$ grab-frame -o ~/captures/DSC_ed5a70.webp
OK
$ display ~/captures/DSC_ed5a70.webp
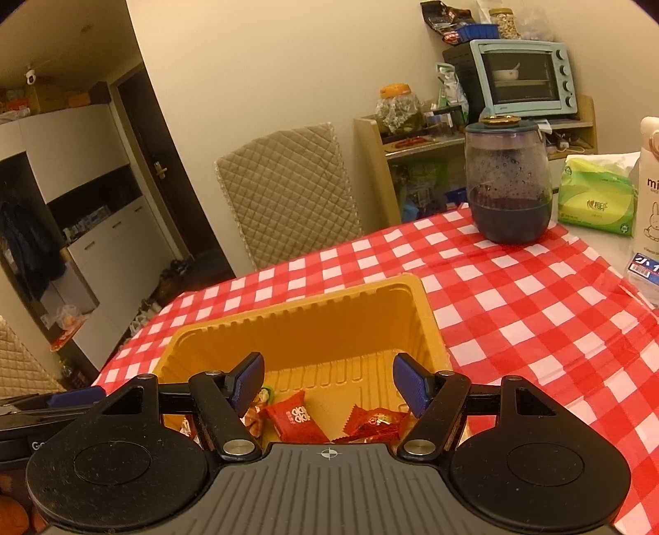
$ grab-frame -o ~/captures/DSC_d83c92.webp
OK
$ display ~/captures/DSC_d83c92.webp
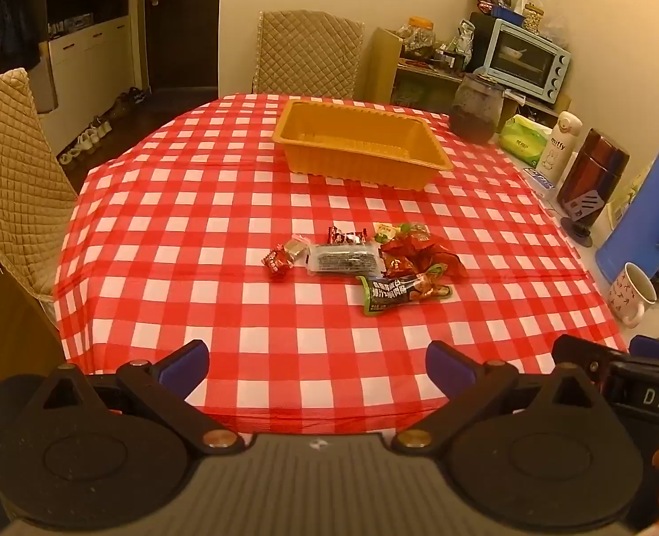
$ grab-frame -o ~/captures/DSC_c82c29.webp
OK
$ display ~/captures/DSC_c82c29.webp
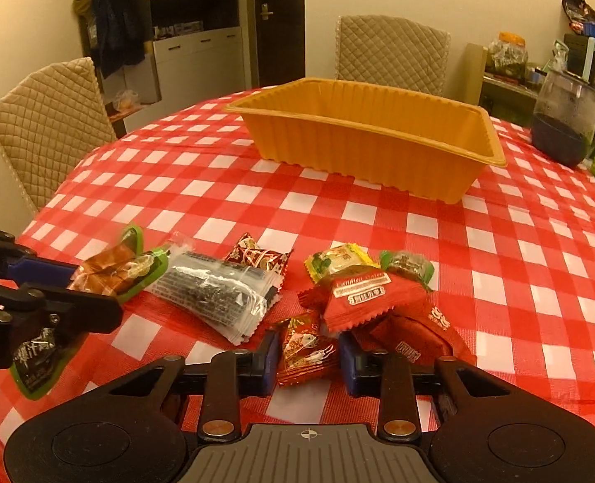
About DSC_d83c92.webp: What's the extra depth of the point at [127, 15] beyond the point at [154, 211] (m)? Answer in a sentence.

It's 1.501 metres deeper.

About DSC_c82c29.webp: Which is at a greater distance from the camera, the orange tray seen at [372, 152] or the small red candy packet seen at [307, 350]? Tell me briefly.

Probably the orange tray.

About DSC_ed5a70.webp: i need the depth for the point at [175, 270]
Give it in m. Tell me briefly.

2.727 metres or so.

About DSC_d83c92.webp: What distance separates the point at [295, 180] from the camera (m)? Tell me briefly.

0.496 metres or so.

